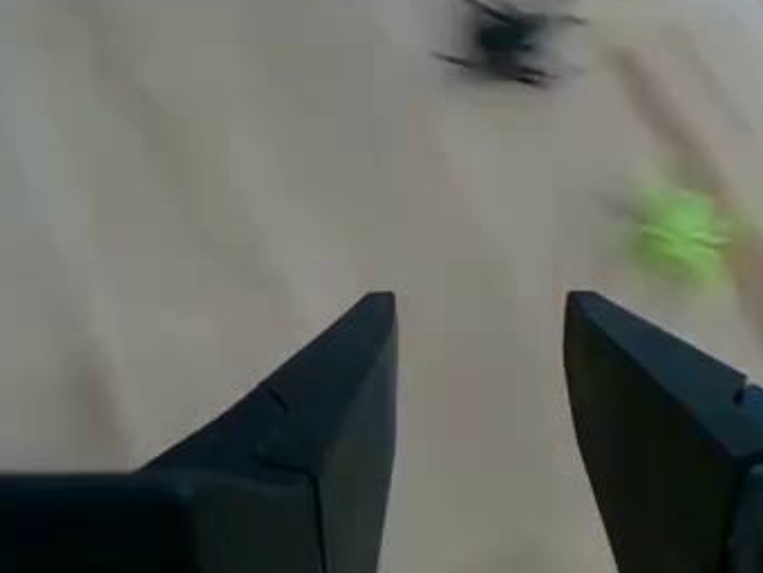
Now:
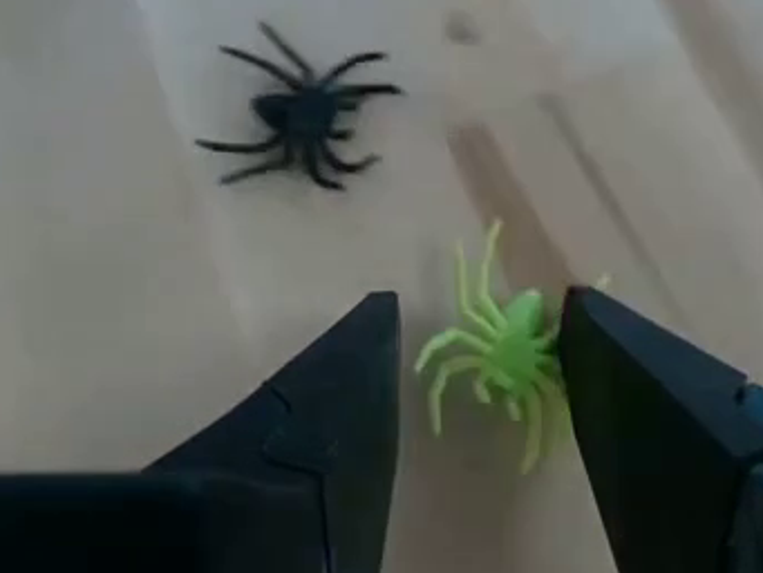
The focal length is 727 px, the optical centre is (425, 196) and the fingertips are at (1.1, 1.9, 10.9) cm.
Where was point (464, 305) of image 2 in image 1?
[642, 200]
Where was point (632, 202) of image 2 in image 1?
[744, 111]
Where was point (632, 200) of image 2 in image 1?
[743, 110]
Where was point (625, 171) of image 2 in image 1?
[736, 88]
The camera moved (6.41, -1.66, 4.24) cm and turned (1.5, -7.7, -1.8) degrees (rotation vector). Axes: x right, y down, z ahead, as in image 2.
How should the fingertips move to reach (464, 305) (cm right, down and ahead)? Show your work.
In image 1: (642, 200)
Lens distortion: small
Corrected for the turn = (642, 200) rotated by (-1.5, 7.7, 1.8) degrees = (753, 229)
Disparity in x = 753 − 464 = 289 px
Pixels from centre = 753 − 425 = 328 px
Depth = (focal length × move right − pixels from centre × move ahead) / disparity = (727 × 6.41 − 328 × 4.24) / 289 = (4660.07 − 1390.72) / 289 = 3269.35 / 289 = 11.3 cm
Right of the camera = (x − centre x) × depth / focal length = (464 − 425) × 11.3 / 727 = 0.6 cm
Down from the camera = (y − centre y) × depth / focal length = (305 − 196) × 11.3 / 727 = 1.7 cm
From the fingertips = (right, down, depth) − fingertips = (0.6, 1.7, 11.3) − (1.1, 1.9, 10.9) = (-0.5, -0.2, 0.4) cm
Between the fingers? yes
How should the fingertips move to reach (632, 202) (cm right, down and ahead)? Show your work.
In image 1: (744, 111)
Lens distortion: small
Corrected for the turn = (744, 111) rotated by (-1.5, 7.7, 1.8) degrees = (870, 137)
Disparity in x = 870 − 632 = 238 px
Pixels from centre = 870 − 425 = 445 px
Depth = (focal length × move right − pixels from centre × move ahead) / disparity = (727 × 6.41 − 445 × 4.24) / 238 = (4660.07 − 1886.8) / 238 = 2773.27 / 238 = 11.7 cm
Right of the camera = (x − centre x) × depth / focal length = (632 − 425) × 11.7 / 727 = 3.3 cm
Down from the camera = (y − centre y) × depth / focal length = (202 − 196) × 11.7 / 727 = 0.1 cm
From the fingertips = (right, down, depth) − fingertips = (3.3, 0.1, 11.7) − (1.1, 1.9, 10.9) = (2.2, -1.8, 0.8) cm
Between the fingers? maybe
